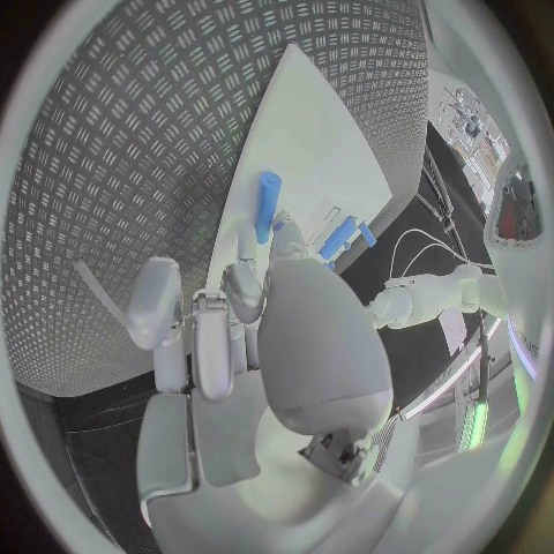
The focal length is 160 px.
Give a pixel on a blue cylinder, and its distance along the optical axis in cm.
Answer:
[267,204], 11.0 cm

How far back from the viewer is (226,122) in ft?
0.218

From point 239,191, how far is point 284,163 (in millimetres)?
36

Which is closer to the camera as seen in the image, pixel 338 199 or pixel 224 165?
pixel 224 165

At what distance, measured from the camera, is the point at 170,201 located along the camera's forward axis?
0.081 meters

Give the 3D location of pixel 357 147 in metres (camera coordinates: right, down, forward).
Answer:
(0.082, -0.100, 0.118)

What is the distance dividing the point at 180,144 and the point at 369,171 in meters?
0.208

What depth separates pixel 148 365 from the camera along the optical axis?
0.257m

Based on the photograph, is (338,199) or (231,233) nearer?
(231,233)

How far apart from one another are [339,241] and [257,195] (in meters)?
0.137

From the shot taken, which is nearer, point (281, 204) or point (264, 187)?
point (264, 187)

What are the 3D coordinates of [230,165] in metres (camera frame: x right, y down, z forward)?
(-0.027, -0.056, 0.088)

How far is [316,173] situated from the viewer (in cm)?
12.3

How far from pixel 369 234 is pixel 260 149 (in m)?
0.268

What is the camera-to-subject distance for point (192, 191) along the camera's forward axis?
0.281ft

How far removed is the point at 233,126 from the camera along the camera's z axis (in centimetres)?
7.0

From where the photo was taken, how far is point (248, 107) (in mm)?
65

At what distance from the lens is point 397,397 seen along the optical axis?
0.789 metres
